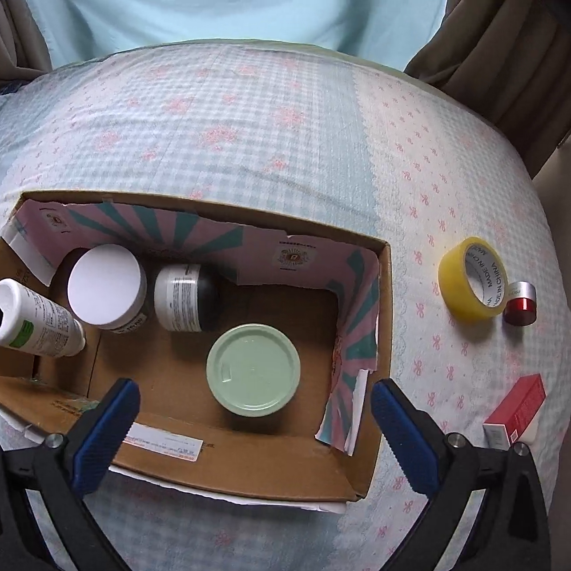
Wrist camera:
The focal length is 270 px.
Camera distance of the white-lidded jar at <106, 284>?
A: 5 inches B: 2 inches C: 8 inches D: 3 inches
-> C
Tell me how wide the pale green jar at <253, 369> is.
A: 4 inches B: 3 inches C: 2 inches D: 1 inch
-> B
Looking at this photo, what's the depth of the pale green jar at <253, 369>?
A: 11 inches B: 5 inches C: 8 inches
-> C
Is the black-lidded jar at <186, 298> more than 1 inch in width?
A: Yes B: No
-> A
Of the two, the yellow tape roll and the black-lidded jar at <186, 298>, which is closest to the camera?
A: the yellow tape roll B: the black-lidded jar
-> B
